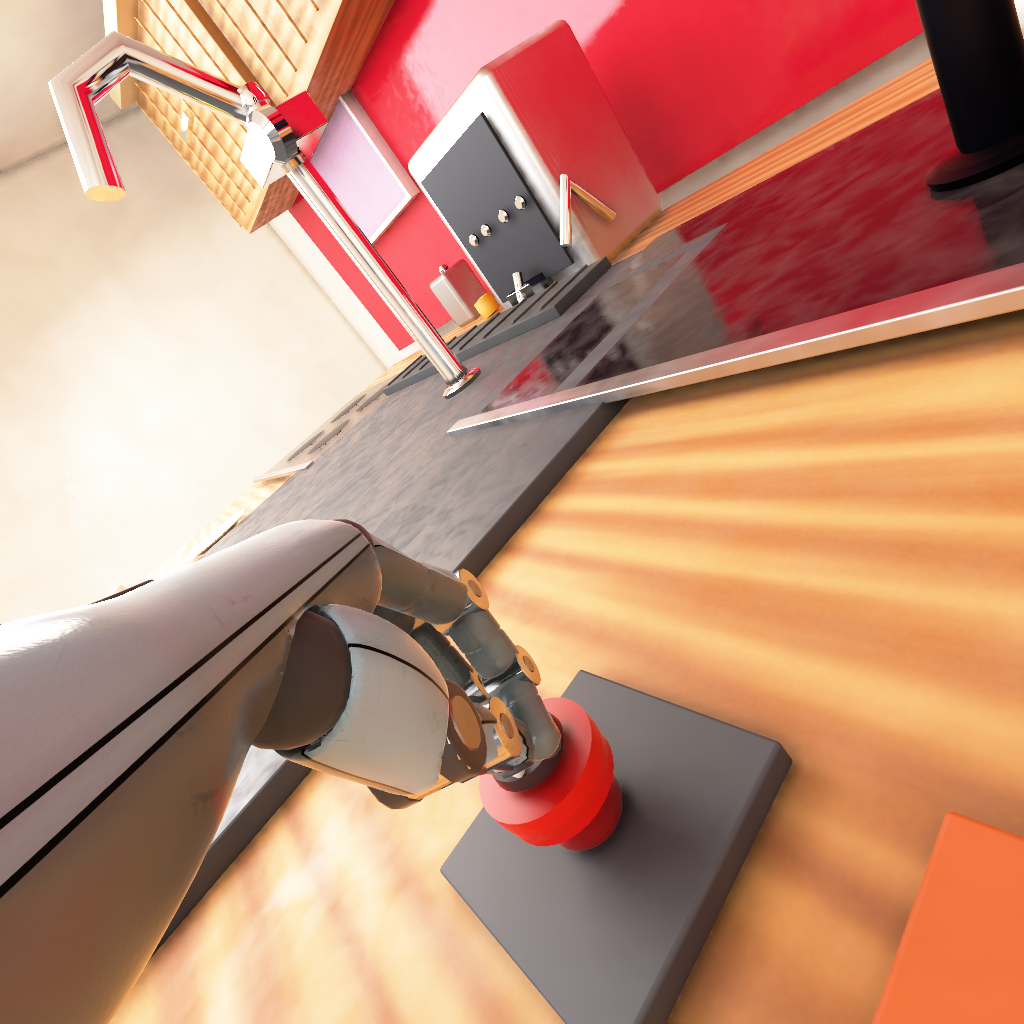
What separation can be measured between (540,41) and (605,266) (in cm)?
51.3

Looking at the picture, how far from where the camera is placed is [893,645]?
235mm

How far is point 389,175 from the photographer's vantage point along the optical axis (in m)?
2.240

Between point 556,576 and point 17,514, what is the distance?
3.470 meters

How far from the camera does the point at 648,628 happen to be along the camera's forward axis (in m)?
0.331

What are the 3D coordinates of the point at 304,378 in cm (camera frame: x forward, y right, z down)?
(359.5, -129.7, -83.4)

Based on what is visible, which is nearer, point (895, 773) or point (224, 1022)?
point (895, 773)

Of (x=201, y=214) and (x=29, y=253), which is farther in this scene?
(x=201, y=214)

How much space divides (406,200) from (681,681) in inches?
95.53

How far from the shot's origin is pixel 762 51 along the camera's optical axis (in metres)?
1.265

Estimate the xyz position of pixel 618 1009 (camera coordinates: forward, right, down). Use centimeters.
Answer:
(18.5, 3.4, 16.0)

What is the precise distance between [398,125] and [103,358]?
2.078 meters

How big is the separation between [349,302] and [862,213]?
344.3 cm

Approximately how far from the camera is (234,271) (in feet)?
11.080

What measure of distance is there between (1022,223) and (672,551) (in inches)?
12.16

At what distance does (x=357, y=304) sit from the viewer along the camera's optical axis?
138.26 inches

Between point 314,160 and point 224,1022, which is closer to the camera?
point 224,1022

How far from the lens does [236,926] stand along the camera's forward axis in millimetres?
353

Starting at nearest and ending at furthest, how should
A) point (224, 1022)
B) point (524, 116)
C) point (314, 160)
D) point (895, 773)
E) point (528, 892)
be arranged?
point (895, 773) → point (528, 892) → point (224, 1022) → point (524, 116) → point (314, 160)

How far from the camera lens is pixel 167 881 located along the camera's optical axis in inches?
2.37

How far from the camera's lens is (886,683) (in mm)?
225

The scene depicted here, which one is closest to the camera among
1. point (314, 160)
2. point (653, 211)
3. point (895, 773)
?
point (895, 773)

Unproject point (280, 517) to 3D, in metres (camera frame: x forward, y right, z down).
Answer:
(1.297, -0.522, 0.012)
